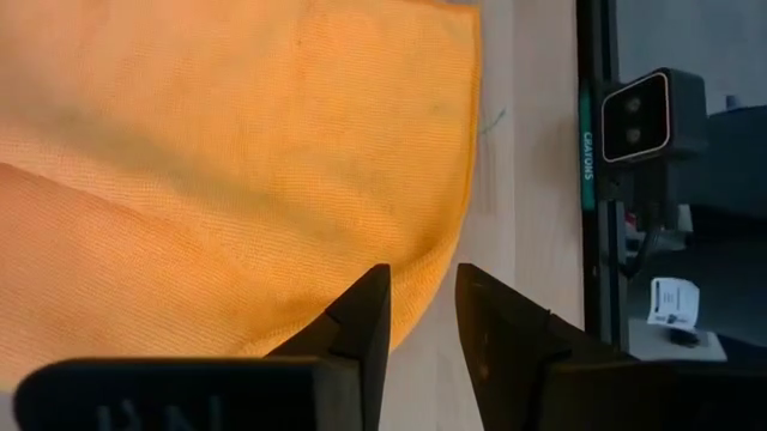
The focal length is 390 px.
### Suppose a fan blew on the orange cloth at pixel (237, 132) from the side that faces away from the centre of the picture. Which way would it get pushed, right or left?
Right

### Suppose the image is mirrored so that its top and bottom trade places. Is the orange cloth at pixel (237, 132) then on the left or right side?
Left

